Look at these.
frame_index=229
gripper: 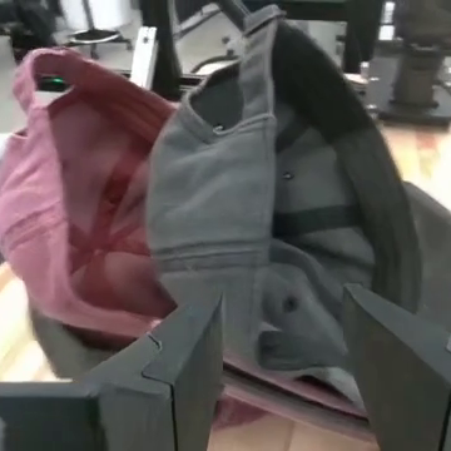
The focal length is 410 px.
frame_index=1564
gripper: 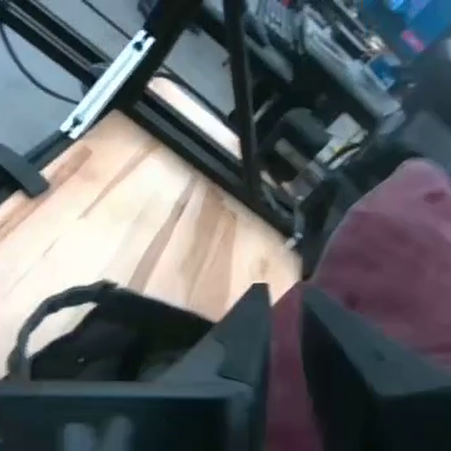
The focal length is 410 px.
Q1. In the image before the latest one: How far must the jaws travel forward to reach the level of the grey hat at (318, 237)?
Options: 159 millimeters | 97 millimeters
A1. 159 millimeters

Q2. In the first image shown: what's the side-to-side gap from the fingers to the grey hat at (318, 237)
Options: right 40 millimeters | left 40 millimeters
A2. right 40 millimeters

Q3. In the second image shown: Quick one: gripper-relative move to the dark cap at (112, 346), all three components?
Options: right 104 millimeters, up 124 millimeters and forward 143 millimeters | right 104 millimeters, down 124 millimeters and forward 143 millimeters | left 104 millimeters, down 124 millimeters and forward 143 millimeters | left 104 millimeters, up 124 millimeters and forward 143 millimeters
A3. left 104 millimeters, down 124 millimeters and forward 143 millimeters

